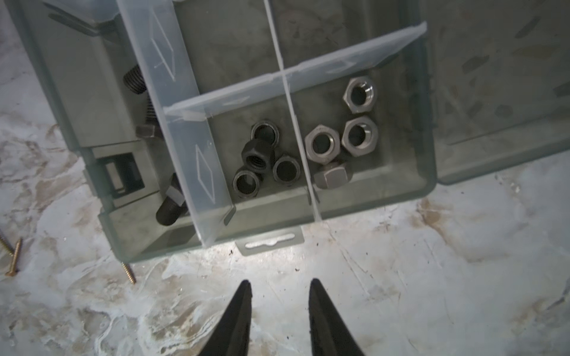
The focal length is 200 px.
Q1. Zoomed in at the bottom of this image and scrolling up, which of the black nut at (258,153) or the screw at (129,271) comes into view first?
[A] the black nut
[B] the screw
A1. [B] the screw

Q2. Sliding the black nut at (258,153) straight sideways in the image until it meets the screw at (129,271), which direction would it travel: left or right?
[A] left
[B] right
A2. [A] left

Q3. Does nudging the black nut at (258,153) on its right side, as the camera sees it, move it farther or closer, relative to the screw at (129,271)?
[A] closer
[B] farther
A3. [A] closer

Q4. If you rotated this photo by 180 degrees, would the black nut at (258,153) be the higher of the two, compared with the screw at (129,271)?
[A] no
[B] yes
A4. [A] no

